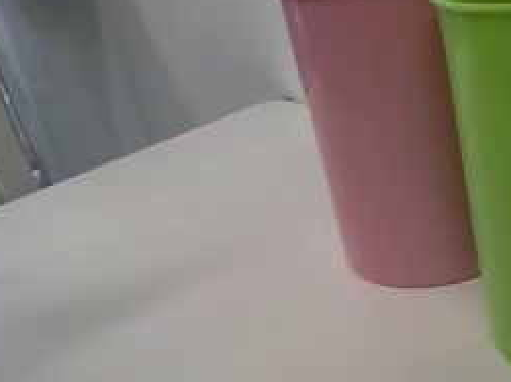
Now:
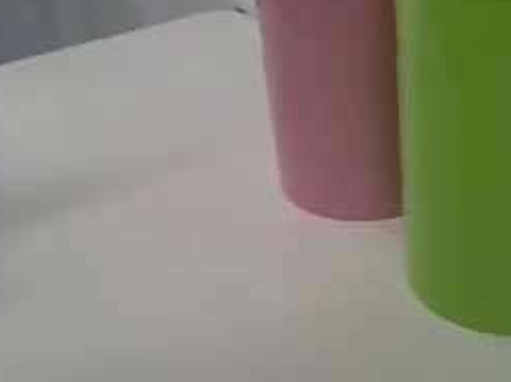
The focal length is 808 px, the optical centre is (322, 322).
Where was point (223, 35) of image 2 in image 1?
[275, 124]
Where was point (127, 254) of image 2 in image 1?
[194, 349]
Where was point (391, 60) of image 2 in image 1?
[448, 113]
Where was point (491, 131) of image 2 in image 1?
out of view
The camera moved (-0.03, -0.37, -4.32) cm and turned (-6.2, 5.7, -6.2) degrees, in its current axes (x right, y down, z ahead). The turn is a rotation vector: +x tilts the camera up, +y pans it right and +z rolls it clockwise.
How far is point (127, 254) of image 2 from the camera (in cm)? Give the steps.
Same point in image 1: (194, 349)
Lens distortion: small
Corrected for the turn = (194, 349) rotated by (6.2, -5.7, 6.2) degrees = (112, 242)
Shift in x = 112 - 127 = -15 px
Pixels from centre = 112 - 322 = -210 px
Depth = (focal length * move right - pixels from centre * move ahead) / shift = (808 * (-0.03) - (-210) * (-4.32)) / (-15) = (-24.24 - 907.2) / (-15) = -931.44 / (-15) = 62.1 cm
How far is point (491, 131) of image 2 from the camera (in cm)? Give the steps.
Same point in image 1: out of view, so can't triangulate
Estimated depth ~ 43.6 cm
